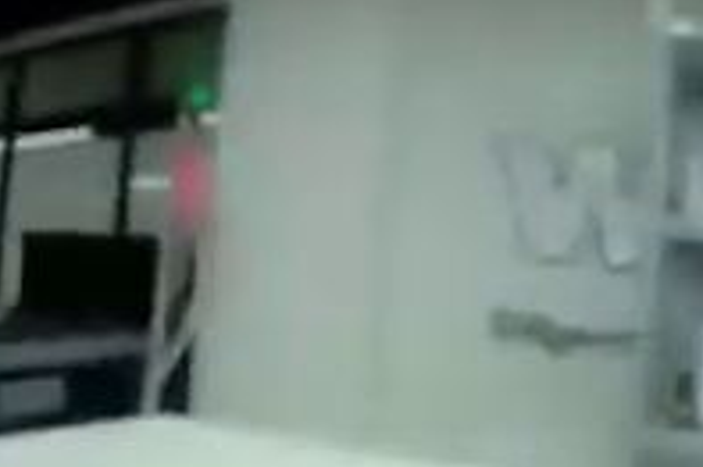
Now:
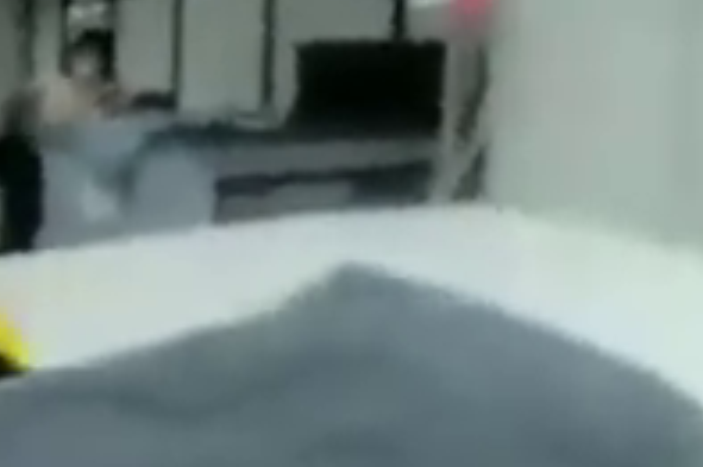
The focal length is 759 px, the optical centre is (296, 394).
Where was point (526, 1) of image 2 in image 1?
[236, 202]
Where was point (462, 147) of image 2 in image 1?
[171, 341]
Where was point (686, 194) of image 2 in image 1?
[378, 376]
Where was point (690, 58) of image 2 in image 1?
[384, 253]
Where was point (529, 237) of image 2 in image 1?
[202, 447]
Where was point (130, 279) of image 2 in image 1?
out of view
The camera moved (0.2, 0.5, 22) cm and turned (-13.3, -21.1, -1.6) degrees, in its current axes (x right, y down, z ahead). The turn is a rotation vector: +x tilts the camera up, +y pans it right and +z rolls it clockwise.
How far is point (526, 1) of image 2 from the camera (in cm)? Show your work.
Same point in image 1: (236, 202)
Lens distortion: too large to triangulate
Depth ≈ 258.0 cm
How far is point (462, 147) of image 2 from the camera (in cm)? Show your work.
Same point in image 1: (171, 341)
Lens distortion: too large to triangulate
Depth ≈ 283.6 cm
